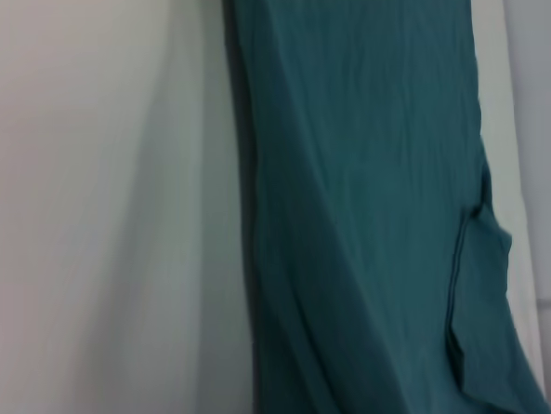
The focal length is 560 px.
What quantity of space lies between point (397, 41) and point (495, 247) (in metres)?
0.242

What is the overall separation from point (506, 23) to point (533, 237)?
1.340ft

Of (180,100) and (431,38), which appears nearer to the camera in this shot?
(180,100)

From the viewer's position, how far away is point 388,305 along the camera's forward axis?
0.354 metres

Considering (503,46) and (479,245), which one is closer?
(479,245)

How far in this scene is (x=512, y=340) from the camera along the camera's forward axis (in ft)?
1.801

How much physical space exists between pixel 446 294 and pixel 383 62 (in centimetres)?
19.1

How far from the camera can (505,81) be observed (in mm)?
929

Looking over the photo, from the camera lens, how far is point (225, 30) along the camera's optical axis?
25.3cm

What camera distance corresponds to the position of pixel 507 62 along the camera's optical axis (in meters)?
0.993

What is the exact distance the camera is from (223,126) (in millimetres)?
240

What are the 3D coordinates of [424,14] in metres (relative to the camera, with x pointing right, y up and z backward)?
(0.142, 0.184, -0.549)

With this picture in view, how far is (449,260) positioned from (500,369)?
0.125m

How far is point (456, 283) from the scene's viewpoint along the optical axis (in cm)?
48.2

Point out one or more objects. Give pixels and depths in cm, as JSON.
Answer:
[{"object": "blue shirt", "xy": [369, 219], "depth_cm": 35.1}]

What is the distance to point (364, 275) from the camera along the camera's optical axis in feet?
1.077

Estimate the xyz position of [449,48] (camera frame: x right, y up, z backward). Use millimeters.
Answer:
(186, 169, -614)

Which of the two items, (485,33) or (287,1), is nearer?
(287,1)
